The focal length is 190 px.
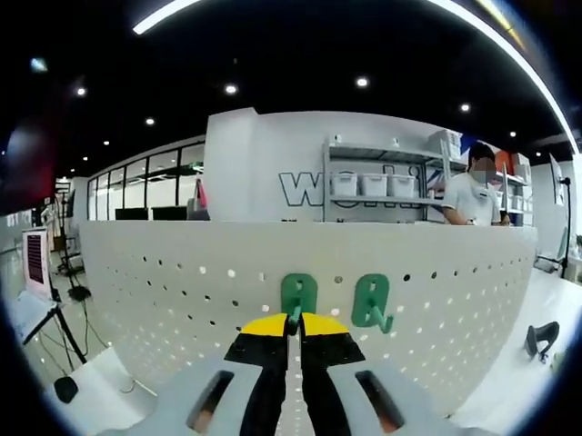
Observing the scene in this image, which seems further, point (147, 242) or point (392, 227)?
point (147, 242)

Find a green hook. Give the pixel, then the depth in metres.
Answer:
(297, 295), 0.129 metres

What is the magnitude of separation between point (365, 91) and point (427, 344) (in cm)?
297.1

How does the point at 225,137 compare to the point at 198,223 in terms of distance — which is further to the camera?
the point at 225,137

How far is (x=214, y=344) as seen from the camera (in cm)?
14.6

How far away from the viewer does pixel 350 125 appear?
7.806 ft

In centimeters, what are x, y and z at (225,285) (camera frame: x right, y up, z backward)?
(-5.3, -4.7, -13.6)

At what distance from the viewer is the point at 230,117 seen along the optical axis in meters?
2.349

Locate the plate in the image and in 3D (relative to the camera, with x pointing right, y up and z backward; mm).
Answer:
(164, 300), at (-130, -75, -149)

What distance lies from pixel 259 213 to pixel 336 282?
2.544 meters

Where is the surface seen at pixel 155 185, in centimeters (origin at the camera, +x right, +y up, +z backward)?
(-304.3, 85.7, -334.4)

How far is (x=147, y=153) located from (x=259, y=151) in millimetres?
3140

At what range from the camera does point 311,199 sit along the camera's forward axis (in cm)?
253.1

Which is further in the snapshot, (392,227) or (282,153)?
(282,153)

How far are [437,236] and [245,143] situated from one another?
2.619 m

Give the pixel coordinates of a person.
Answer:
(477, 195)

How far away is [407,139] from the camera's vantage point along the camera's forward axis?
2.291 meters

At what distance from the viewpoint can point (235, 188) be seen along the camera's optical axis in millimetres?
2423

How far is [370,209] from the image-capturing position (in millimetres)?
2441

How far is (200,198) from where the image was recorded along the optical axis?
2299mm
